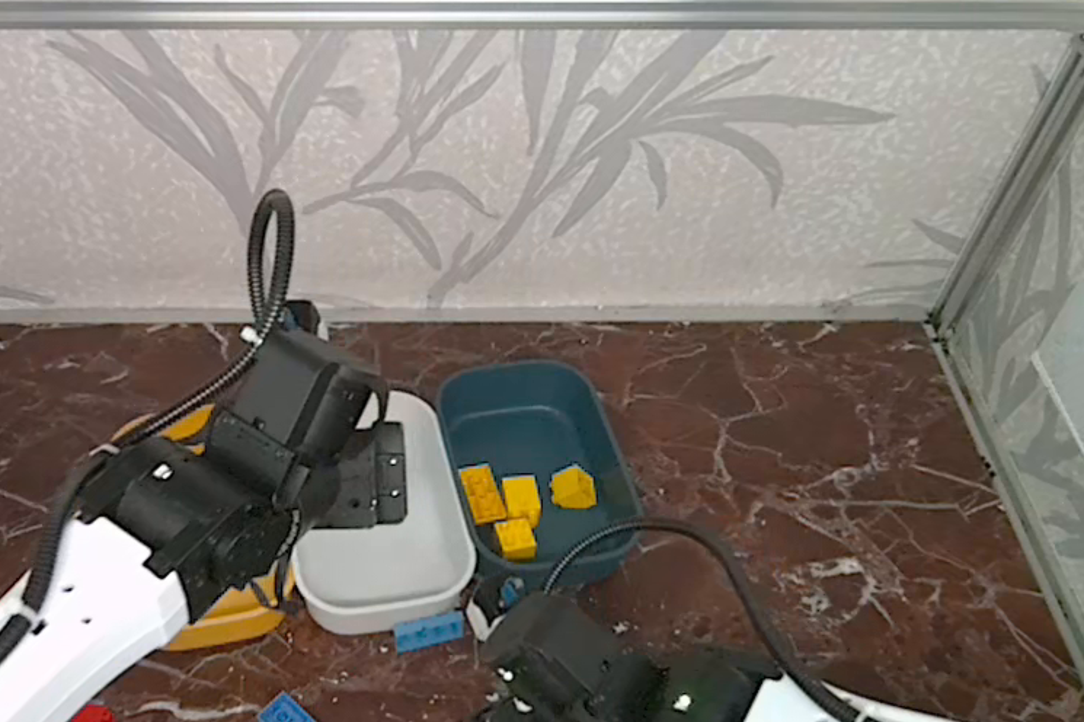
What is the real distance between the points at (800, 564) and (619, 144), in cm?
45.8
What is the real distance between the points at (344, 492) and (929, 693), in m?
0.597
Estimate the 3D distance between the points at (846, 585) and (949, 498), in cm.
16.2
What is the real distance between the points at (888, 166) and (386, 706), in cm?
76.2
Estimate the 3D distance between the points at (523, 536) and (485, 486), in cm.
8.0
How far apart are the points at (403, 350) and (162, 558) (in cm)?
73.5
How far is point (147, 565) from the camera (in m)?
0.492
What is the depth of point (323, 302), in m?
1.255
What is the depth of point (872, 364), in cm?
119.0
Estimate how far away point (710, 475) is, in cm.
109.5
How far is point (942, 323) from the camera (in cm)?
125.5
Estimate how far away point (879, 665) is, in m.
0.962
